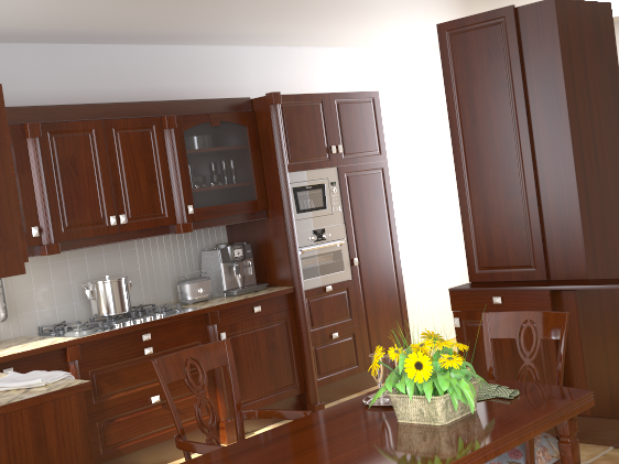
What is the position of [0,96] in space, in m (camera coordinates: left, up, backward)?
(1.12, 0.49, -3.66)

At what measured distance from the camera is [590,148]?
480 centimetres

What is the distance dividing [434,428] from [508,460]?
37 cm

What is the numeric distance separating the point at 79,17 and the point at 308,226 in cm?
200

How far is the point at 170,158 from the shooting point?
576 cm

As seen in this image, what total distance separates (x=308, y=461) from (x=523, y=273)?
9.00 feet

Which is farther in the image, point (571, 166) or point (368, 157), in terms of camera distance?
point (368, 157)

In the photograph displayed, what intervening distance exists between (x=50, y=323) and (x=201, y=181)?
1.18m

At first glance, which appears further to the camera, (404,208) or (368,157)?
(404,208)

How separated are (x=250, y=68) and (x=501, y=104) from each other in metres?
2.41

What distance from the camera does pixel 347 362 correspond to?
650 centimetres

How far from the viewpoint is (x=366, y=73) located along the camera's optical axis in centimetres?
763

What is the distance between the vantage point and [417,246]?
7.93m

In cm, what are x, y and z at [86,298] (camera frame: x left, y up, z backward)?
(130, -39, -588)

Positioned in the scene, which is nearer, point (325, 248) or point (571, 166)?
point (571, 166)

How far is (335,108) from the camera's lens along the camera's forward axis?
6554mm

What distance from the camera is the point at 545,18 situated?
469cm

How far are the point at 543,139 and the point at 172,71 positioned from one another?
266 cm

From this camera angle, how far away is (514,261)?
16.4 ft

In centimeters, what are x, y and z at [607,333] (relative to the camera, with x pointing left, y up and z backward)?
(-150, -51, -481)

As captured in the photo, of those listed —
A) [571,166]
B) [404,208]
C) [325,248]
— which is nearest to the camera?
[571,166]

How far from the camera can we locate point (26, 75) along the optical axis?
571cm

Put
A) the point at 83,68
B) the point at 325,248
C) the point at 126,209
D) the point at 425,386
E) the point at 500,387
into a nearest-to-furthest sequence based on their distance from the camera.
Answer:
the point at 425,386, the point at 500,387, the point at 126,209, the point at 83,68, the point at 325,248
